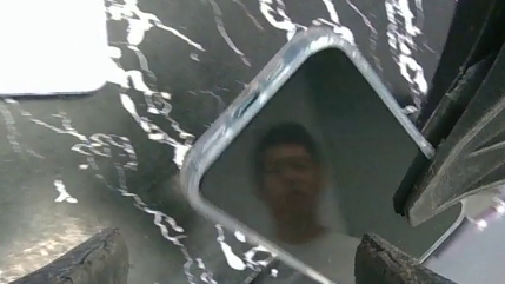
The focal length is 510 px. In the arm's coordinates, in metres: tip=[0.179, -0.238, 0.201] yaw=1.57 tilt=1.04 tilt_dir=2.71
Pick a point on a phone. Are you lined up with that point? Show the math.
Phone: at (296, 165)
Spot straight below the gripper: (61, 214)
Error right in the picture ≈ 0.036 m
Error up in the picture ≈ 0.024 m
Picture right, in the arm's axes = (cos(yaw), sin(yaw)) = (cos(1.57), sin(1.57)) = (0.001, 1.000)
Picture up, in the arm's axes = (-sin(yaw), cos(yaw)) = (-1.000, 0.001)
Move = error right × picture right + error up × picture up = 0.036 × (0.001, 1.000) + 0.024 × (-1.000, 0.001) = (-0.024, 0.036) m
New position = tip + move = (0.179, -0.238) + (-0.024, 0.036) = (0.155, -0.202) m
Length of the move = √((-0.024)² + 0.036²) = 0.043 m
Lined up (within 0.02 m)? 0.043 ≥ 0.02, so no
